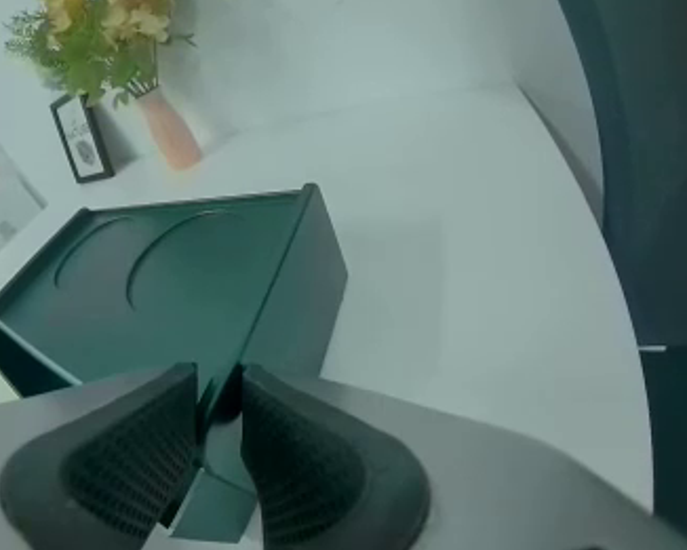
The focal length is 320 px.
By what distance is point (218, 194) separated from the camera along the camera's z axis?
1.150 feet

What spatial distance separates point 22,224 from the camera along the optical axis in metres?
0.70

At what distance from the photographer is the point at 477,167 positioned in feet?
0.91

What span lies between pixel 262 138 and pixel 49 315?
36.6 cm

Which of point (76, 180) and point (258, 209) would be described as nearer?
point (258, 209)

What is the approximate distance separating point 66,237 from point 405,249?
0.28m

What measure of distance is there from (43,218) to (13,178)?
520mm

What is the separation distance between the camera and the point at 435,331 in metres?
0.20

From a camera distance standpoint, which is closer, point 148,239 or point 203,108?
point 148,239

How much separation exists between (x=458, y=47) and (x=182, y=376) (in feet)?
1.39

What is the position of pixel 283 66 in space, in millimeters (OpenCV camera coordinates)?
(-64, -277, 368)

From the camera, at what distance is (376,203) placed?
0.909ft

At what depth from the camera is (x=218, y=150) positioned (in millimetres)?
431

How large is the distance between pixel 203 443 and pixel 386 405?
0.210 feet

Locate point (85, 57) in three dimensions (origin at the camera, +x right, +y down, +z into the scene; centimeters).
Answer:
(-27.2, -23.8, 21.8)

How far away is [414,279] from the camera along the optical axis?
22.2 centimetres

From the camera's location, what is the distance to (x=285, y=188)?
12.82 inches

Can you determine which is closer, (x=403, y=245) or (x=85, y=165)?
(x=403, y=245)

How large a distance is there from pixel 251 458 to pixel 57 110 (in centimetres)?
77.5

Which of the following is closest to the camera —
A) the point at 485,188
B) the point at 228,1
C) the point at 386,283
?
the point at 386,283

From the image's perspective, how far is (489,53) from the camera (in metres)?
0.33

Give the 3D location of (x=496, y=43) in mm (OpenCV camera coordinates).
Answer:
(198, -248, 320)

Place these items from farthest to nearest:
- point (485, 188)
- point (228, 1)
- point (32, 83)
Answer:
point (32, 83)
point (228, 1)
point (485, 188)
